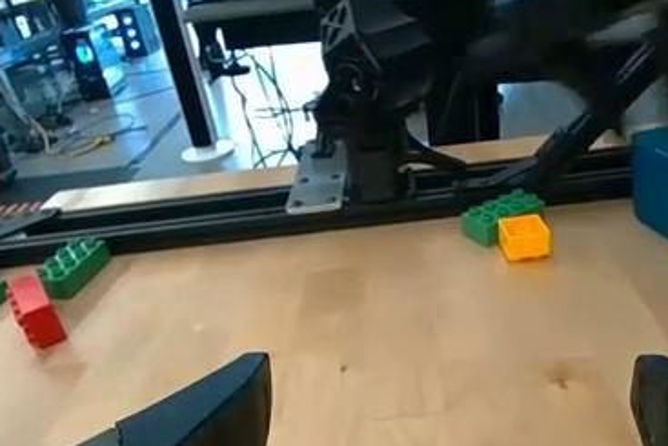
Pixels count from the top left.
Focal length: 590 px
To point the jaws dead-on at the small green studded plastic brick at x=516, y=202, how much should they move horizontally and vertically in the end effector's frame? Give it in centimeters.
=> 8.6 centimeters to the right / 4.5 centimeters down
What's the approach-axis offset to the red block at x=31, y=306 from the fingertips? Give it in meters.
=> ~0.288 meters
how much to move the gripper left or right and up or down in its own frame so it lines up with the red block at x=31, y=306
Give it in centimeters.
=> 27.0 centimeters to the left / 9.9 centimeters down
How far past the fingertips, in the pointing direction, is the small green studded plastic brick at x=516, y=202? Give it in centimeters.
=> ~38.5 centimeters
